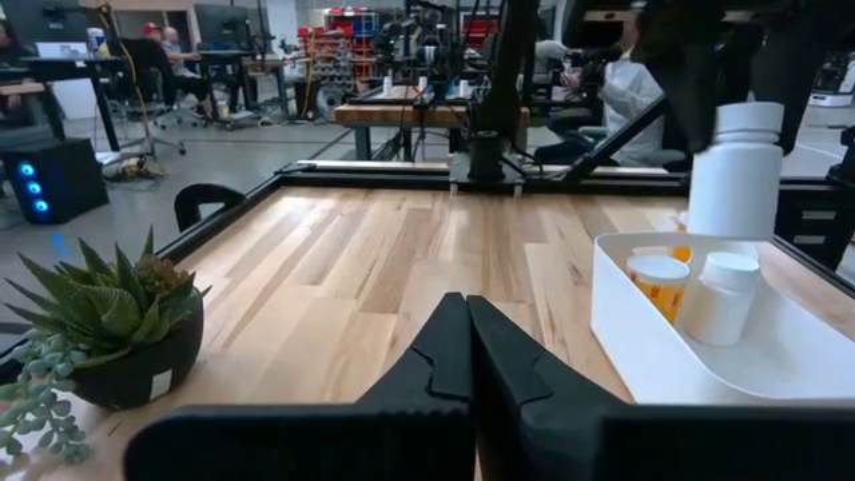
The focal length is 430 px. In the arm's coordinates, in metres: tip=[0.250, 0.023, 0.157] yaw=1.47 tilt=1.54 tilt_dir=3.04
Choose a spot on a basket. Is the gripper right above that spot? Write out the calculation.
Basket: at (802, 350)
Spot straight below the gripper: below the image
Gap right in the image: about 0.252 m
Gap up in the image: about 0.163 m
Image right, in the arm's axes = (cos(yaw), sin(yaw)) = (cos(1.47), sin(1.47)) = (0.101, 0.995)
Image up, in the arm's axes = (-sin(yaw), cos(yaw)) = (-0.995, 0.101)
Move = gap right * image right + gap up * image up = 0.252 * (0.101, 0.995) + 0.163 * (-0.995, 0.101) = (-0.137, 0.267) m
New position = tip + move = (0.250, 0.023) + (-0.137, 0.267) = (0.113, 0.290) m
Distance to move = sqrt((-0.137)^2 + 0.267^2) = 0.300 m
Lined up (within 0.02 m)? 0.300 >= 0.02, so no
